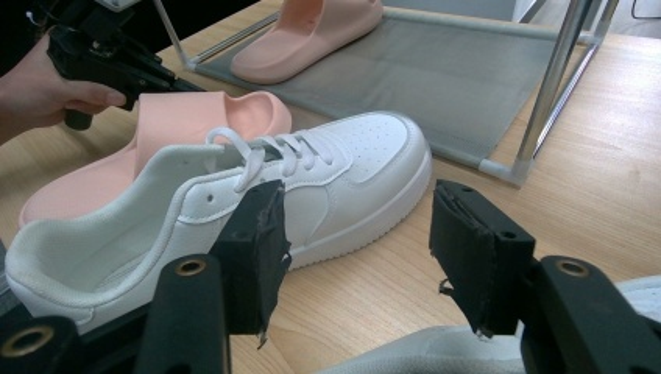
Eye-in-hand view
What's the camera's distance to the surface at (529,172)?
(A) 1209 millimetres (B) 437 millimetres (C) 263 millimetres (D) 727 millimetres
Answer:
C
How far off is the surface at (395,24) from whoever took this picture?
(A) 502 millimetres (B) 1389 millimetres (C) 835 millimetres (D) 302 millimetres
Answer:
A
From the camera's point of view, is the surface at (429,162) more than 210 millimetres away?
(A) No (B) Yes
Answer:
B
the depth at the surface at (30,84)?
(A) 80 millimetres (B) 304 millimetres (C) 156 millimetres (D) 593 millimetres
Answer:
B
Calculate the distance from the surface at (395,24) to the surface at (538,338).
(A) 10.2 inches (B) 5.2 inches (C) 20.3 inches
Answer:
C
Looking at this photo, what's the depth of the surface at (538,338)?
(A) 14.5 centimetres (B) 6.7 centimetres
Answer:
B
